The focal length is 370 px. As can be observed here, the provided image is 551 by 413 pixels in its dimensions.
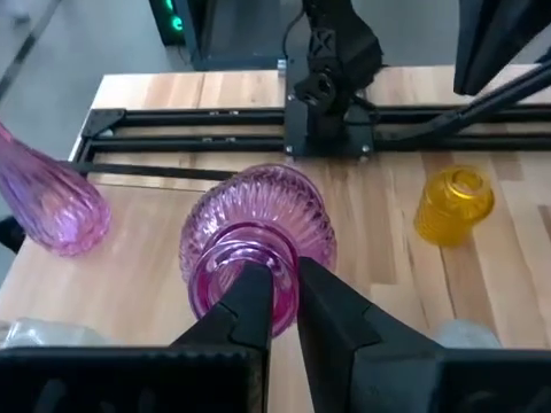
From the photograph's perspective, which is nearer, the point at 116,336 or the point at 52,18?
the point at 116,336

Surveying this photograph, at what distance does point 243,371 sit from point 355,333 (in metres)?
0.035

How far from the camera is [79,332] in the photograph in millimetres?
218

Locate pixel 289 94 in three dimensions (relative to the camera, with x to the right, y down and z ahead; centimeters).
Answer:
(2.1, -17.5, 58.7)

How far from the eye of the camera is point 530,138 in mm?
537

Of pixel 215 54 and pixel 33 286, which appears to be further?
pixel 215 54

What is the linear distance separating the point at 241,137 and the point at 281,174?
1.428ft

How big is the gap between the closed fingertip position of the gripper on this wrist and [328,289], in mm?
28

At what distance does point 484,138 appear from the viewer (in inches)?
21.17

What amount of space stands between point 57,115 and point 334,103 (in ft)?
6.122

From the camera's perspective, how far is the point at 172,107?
0.616 metres

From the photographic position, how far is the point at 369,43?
0.429 meters

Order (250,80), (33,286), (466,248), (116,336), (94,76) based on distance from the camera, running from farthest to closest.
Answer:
(94,76) → (250,80) → (466,248) → (33,286) → (116,336)

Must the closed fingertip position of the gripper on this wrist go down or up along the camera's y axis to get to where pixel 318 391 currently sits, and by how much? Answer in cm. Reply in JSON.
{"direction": "down", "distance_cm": 1.9}

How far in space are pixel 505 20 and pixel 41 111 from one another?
2.183 m

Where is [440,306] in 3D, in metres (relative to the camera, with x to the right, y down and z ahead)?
(0.186, 0.114, 0.431)

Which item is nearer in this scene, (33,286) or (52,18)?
(33,286)

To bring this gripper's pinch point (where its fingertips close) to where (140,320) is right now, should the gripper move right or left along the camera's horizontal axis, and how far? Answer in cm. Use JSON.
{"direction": "left", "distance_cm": 11.1}

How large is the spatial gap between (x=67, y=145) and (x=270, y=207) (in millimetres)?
1923

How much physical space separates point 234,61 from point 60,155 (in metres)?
0.936

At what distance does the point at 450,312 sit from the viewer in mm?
427

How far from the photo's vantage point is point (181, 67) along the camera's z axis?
199.4 centimetres

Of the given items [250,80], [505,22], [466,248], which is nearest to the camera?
[505,22]

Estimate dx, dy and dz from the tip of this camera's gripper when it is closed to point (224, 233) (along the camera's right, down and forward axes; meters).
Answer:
(-0.019, -0.012, 0.005)

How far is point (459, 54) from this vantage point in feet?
0.771

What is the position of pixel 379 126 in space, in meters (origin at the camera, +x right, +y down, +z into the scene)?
(0.152, -0.118, 0.559)

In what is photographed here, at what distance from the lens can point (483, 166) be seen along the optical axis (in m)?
0.531
